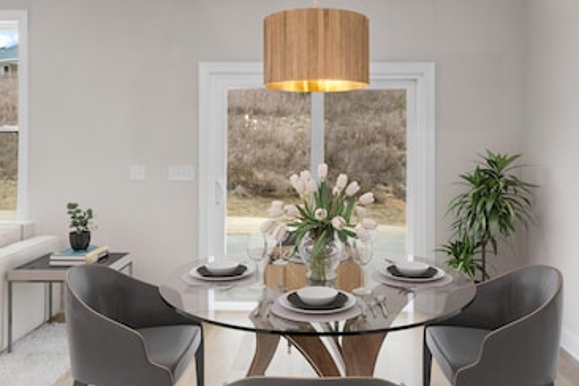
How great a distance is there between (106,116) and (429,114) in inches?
95.1

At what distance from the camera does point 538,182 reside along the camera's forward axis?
12.6 ft

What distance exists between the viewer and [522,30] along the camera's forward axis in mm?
4024

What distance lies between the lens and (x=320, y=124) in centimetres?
426

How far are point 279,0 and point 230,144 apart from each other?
115cm

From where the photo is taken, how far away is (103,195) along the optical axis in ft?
14.1

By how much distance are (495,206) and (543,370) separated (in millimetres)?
1716

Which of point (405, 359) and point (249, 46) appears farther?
point (249, 46)

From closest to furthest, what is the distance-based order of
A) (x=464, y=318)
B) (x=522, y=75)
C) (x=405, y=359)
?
(x=464, y=318) < (x=405, y=359) < (x=522, y=75)

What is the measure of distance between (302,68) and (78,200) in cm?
271

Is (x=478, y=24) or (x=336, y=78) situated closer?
(x=336, y=78)

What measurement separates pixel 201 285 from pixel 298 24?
1.12m

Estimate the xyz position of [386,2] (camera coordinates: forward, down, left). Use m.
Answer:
(4.07, -1.43, -0.73)

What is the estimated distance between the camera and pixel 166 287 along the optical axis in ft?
7.60

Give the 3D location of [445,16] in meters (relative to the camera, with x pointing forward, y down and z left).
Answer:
(4.04, -1.32, -1.16)

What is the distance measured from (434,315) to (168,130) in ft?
9.31

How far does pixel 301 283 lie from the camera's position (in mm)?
2252

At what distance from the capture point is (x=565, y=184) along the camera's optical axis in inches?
136

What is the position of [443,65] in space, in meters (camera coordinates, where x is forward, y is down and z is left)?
(4.08, -0.95, -1.15)

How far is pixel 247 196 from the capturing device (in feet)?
14.4

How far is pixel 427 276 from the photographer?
2353 mm

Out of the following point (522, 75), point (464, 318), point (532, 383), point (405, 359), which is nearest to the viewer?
point (532, 383)
